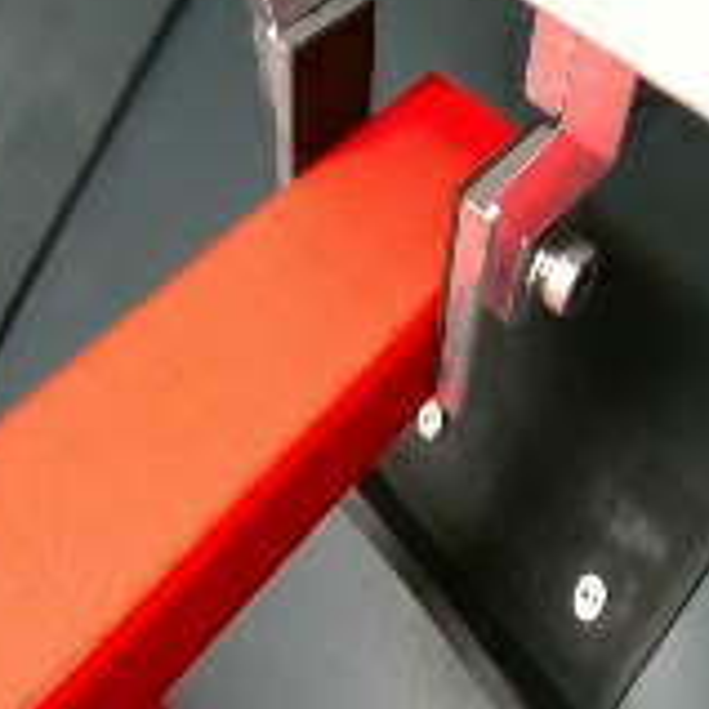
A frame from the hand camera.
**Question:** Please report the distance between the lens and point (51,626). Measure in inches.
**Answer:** approx. 4.1 inches

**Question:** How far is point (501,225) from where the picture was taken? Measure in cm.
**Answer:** approx. 12.1 centimetres

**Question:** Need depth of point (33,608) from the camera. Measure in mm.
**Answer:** approx. 105 millimetres

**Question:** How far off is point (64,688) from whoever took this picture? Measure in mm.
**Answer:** approx. 100 millimetres

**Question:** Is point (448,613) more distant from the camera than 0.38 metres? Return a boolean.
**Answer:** false

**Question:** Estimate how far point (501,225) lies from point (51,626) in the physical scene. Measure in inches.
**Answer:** approx. 3.4 inches

